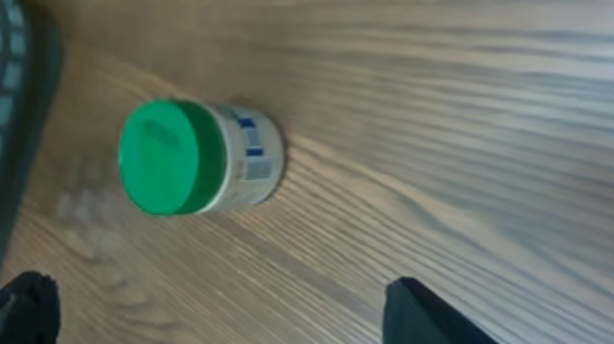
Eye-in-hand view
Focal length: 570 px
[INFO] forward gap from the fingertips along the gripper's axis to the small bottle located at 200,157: 19 centimeters
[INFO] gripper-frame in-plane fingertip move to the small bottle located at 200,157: 2 centimeters to the left; 9 centimeters down
